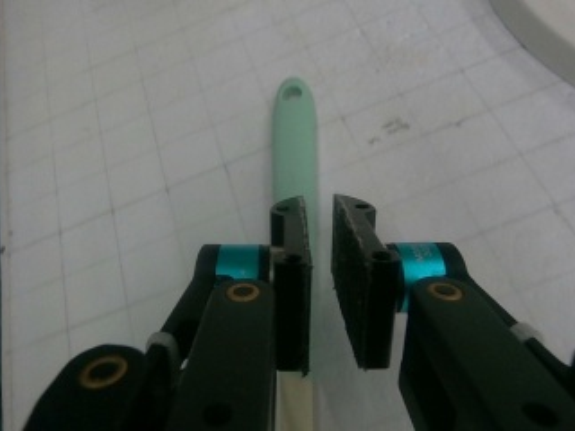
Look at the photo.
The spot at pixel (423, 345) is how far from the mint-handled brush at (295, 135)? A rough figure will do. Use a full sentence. The direct distance between the mint-handled brush at (295, 135) and the spot at pixel (423, 345) works out to 0.09 m.
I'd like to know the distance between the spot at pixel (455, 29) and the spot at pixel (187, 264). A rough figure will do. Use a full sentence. Going straight from the spot at pixel (455, 29) to the spot at pixel (187, 264) covers 0.14 m.
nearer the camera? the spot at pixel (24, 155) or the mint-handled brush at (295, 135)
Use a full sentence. In this photo, of the spot at pixel (24, 155) and the mint-handled brush at (295, 135), the one closer to the camera is the mint-handled brush at (295, 135).
